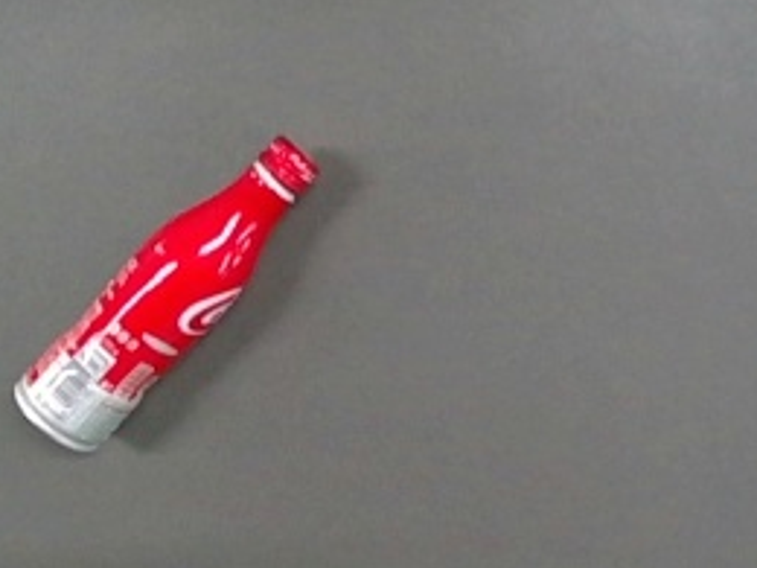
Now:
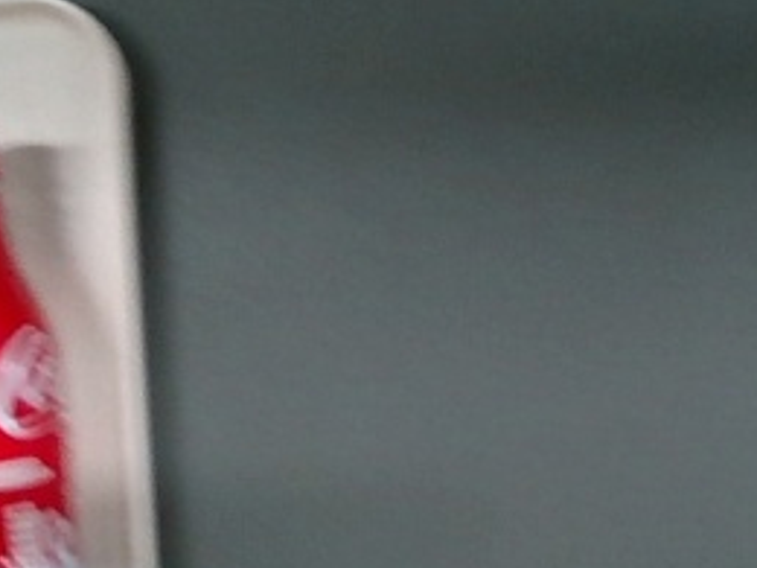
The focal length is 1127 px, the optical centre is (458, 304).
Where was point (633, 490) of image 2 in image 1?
[214, 90]
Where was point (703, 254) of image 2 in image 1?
out of view
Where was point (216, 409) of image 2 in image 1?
out of view
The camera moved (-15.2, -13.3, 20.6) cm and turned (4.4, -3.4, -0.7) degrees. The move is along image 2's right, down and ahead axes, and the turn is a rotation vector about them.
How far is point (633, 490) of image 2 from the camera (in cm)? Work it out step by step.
In image 1: (214, 90)
Lens distortion: small
Without the rotation = (214, 90) rotated by (-4.4, 3.4, 0.7) degrees = (288, 178)
Disparity in x = 288 - 633 = -345 px
Pixels from centre = 288 - 458 = -170 px
Depth = (focal length * move right - pixels from centre * move ahead) / disparity = (1127 * (-15.2) - (-170) * 20.6) / (-345) = (-17130.4 - (-3502)) / (-345) = -13628.4 / (-345) = 39.5 cm
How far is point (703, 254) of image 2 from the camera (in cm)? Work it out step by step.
In image 1: out of view, so can't triangulate
Depth by eye ~ 39.2 cm
